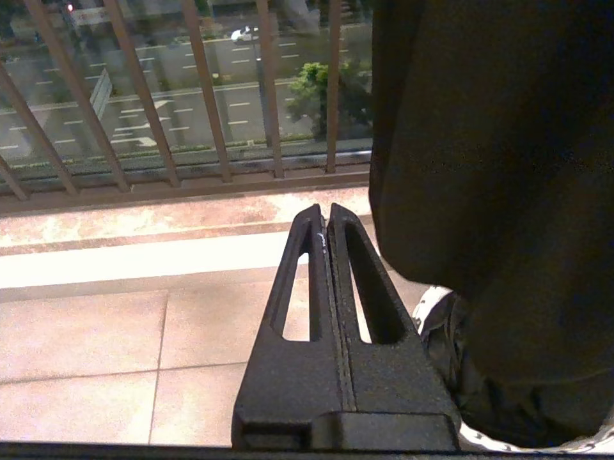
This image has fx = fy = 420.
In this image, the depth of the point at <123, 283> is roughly 115.3 centimetres.
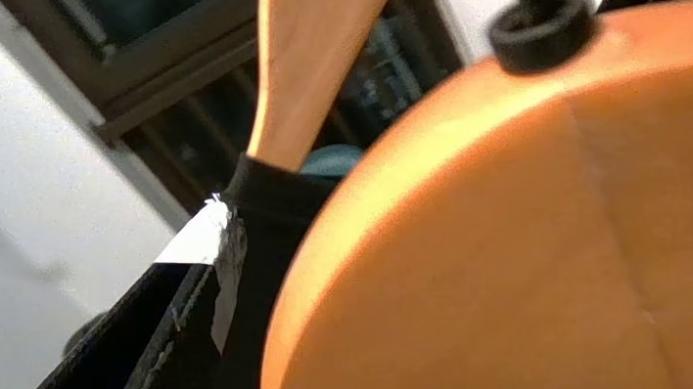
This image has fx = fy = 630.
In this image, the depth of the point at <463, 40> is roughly 140.4 centimetres.
